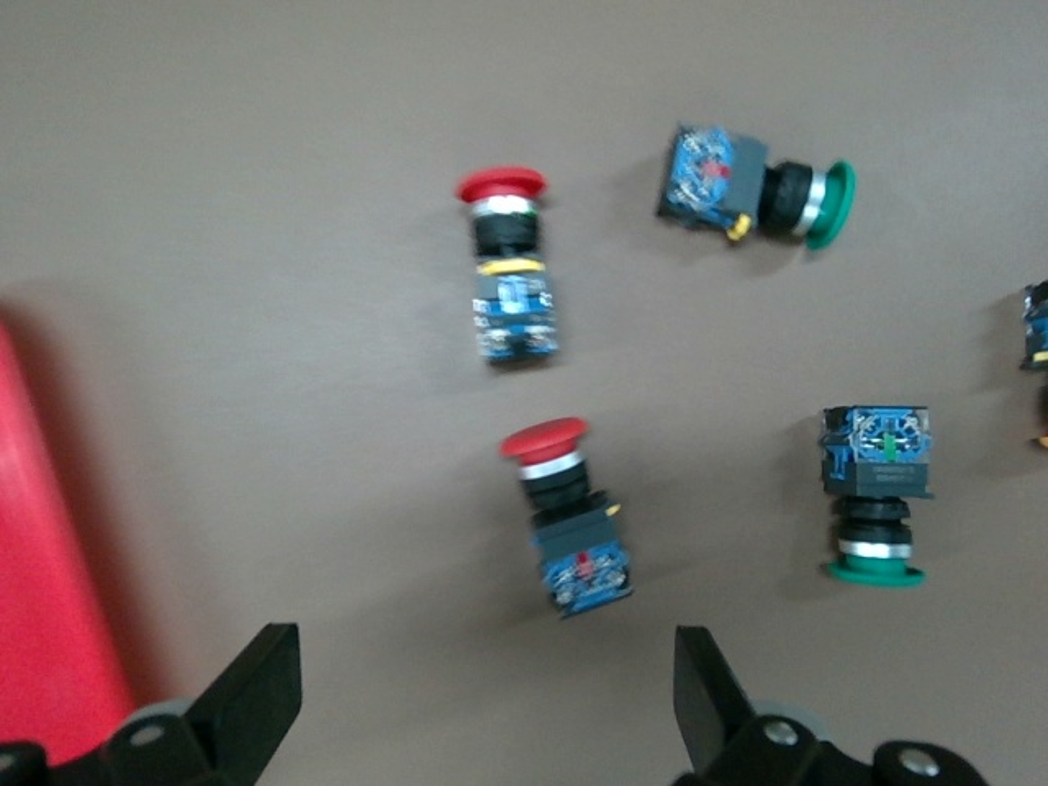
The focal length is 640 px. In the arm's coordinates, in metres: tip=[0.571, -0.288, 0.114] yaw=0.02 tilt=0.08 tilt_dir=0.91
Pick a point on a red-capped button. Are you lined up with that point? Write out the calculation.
Red-capped button: pixel (547, 441)
Where the gripper would land: (492, 532)
Gap right in the picture ≈ 0.023 m
Gap up in the picture ≈ 0.043 m
Picture right, in the arm's axes = (cos(yaw), sin(yaw)) = (cos(0.02), sin(0.02)) = (1.000, 0.020)
Picture up, in the arm's axes = (-sin(yaw), cos(yaw)) = (-0.020, 1.000)
Move = gap right · picture right + gap up · picture up = 0.023 · (1.000, 0.020) + 0.043 · (-0.020, 1.000) = (0.022, 0.043) m
Target = tip + move = (0.571, -0.288) + (0.022, 0.043) = (0.593, -0.245) m
Length of the move = √(0.022² + 0.043²) = 0.048 m
Lined up (within 0.02 m)? 0.048 ≥ 0.02, so no
